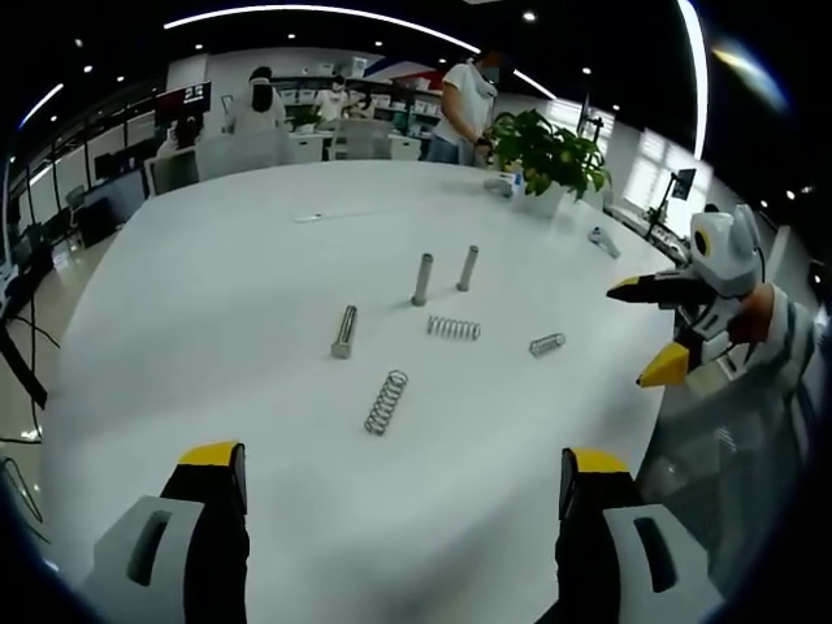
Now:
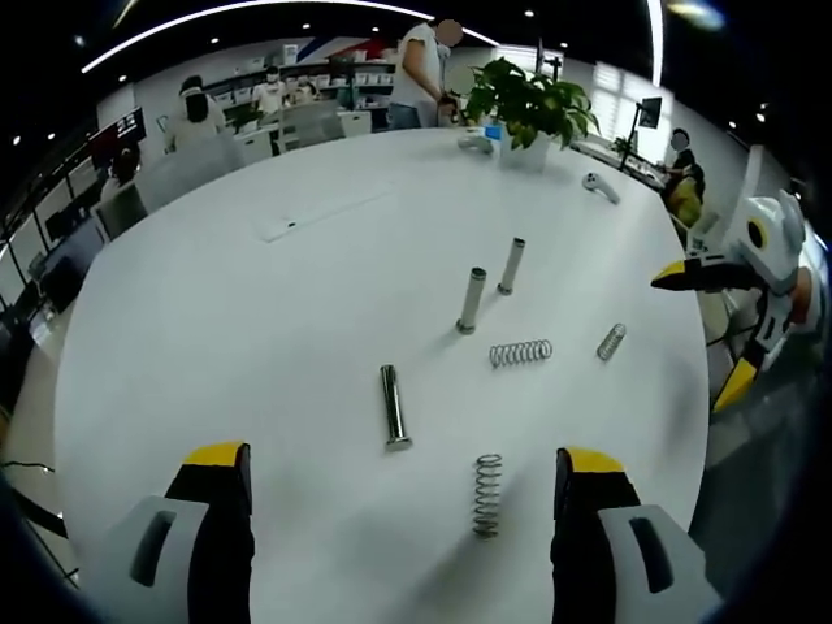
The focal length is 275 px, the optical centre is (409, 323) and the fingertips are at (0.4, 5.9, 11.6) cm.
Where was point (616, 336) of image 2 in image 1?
[555, 342]
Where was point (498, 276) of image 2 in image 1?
[457, 276]
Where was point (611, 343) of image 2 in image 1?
[546, 345]
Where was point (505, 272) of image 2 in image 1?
[462, 273]
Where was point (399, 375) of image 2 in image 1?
[358, 313]
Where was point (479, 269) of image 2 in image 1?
[428, 255]
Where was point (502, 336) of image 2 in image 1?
[445, 314]
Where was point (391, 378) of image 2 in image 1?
[351, 313]
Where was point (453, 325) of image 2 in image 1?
[409, 299]
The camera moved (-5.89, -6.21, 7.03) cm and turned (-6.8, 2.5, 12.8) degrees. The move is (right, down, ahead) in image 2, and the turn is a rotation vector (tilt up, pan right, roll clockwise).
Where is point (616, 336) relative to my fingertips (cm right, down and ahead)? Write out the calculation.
Same point in image 1: (555, 342)
Lens distortion: too large to triangulate
Depth by eye ≈ 21.5 cm
Right of the camera ≈ 20.4 cm
Down from the camera ≈ 1.2 cm
Offset = (right, down, depth) - fingertips = (20.4, 1.2, 21.5) - (0.4, 5.9, 11.6) = (20.0, -4.7, 9.9) cm
Would closing now pinch that exact spot? no
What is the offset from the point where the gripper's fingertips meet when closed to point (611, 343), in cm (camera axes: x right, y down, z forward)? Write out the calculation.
Same point in image 1: (546, 345)
Lens distortion: too large to triangulate
Depth by eye ≈ 20.9 cm
Right of the camera ≈ 19.1 cm
Down from the camera ≈ 1.9 cm
Offset = (right, down, depth) - fingertips = (19.1, 1.9, 20.9) - (0.4, 5.9, 11.6) = (18.7, -4.0, 9.3) cm
Would closing now pinch that exact spot? no
